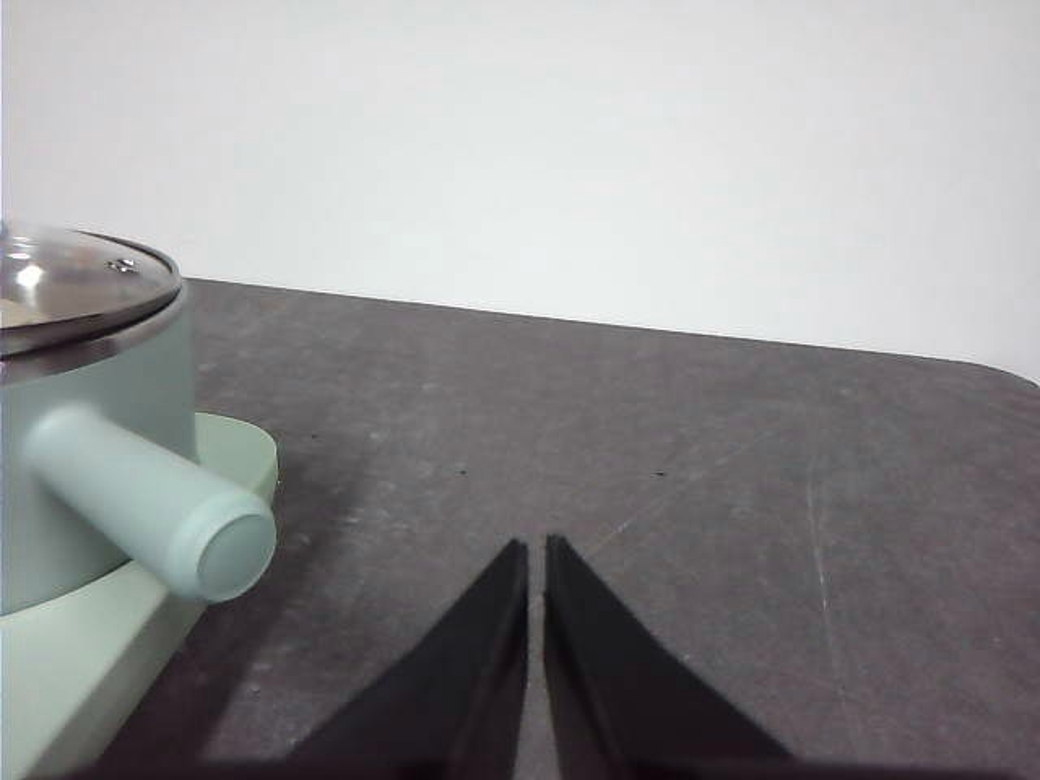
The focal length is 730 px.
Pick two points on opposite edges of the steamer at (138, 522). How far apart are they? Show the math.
Actual size ≈ 18.1 cm
Edges: (138, 244), (138, 699)
Apparent size = 699 - 244 = 455 px
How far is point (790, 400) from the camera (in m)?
0.609
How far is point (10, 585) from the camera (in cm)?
23.6
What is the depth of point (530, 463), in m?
0.471
